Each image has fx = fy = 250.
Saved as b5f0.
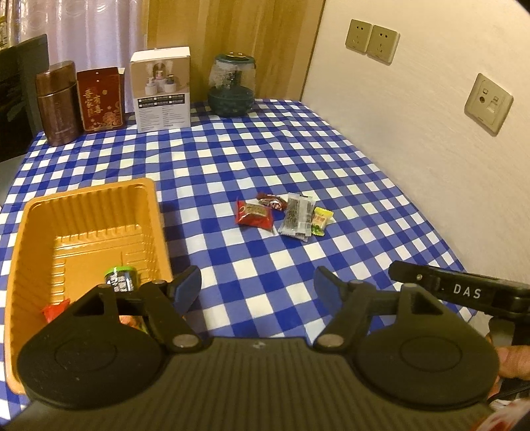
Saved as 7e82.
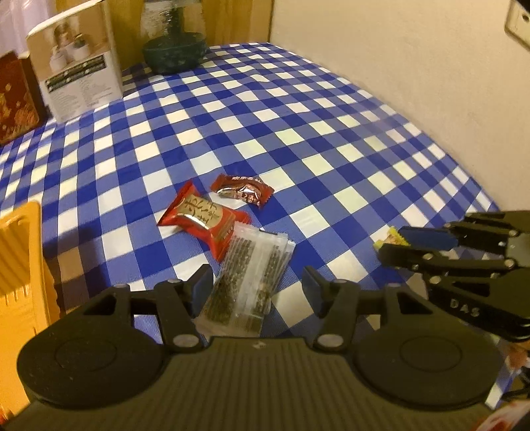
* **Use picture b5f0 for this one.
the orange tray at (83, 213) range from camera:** 29.8 cm
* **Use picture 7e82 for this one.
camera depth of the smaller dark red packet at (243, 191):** 22.0 cm
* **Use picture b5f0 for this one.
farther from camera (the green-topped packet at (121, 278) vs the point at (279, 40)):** The point at (279, 40)
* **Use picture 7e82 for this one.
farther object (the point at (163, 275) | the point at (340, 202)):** The point at (340, 202)
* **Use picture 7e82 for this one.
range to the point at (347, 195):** 24.3 cm
